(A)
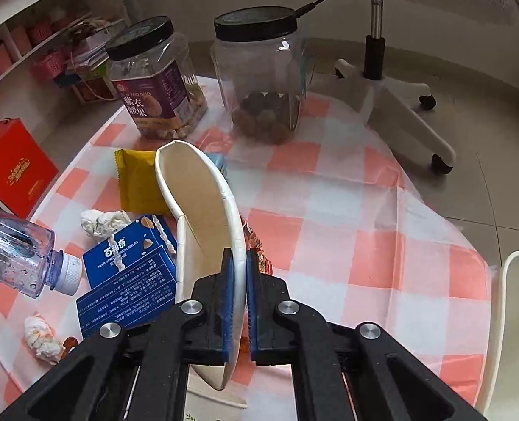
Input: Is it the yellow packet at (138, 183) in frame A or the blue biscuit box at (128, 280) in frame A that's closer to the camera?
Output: the blue biscuit box
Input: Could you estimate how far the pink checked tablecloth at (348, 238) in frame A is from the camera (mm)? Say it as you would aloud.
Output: two hundred forty-five millimetres
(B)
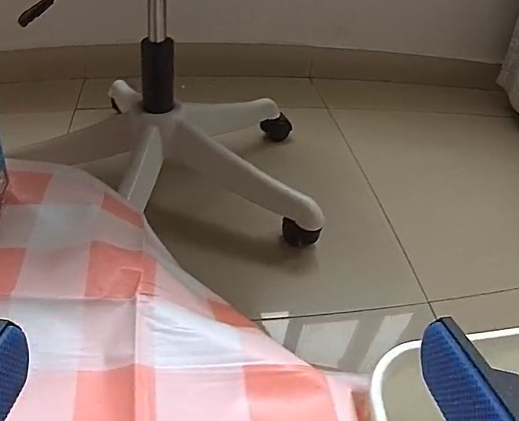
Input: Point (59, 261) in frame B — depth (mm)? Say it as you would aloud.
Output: three hundred fifty millimetres
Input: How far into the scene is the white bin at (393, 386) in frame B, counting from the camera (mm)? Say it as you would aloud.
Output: three hundred thirty-three millimetres
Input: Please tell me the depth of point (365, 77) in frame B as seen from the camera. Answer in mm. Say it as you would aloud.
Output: one thousand two hundred ninety-nine millimetres
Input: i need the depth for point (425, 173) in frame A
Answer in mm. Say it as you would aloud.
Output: five hundred eighty-seven millimetres
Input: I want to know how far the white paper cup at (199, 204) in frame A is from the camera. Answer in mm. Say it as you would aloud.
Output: one hundred forty millimetres
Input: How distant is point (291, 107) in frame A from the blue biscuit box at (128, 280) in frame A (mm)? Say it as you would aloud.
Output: two hundred fifty-nine millimetres
